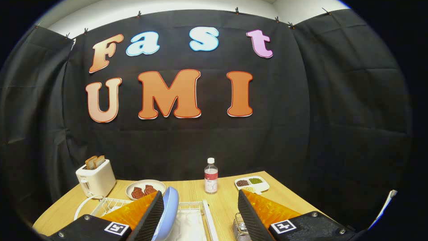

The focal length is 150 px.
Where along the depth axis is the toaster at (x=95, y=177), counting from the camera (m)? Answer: 0.398 meters
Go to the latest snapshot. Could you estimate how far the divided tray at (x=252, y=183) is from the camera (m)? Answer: 0.624 meters
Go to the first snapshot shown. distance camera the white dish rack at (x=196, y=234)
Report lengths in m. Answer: 0.302 meters
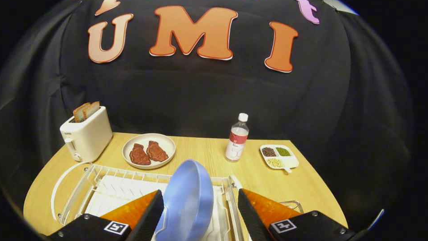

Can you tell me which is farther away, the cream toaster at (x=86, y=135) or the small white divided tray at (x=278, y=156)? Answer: the small white divided tray
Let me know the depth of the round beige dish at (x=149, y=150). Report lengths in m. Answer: 0.463 meters
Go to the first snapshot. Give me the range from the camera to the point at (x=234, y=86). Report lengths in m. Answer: 0.798 meters
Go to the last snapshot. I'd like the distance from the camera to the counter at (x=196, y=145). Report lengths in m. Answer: 0.571 meters
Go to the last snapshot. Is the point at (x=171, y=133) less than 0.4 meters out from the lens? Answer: nope
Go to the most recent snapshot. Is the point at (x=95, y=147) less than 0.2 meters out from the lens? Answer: nope
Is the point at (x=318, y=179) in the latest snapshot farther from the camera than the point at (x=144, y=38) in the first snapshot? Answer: nope
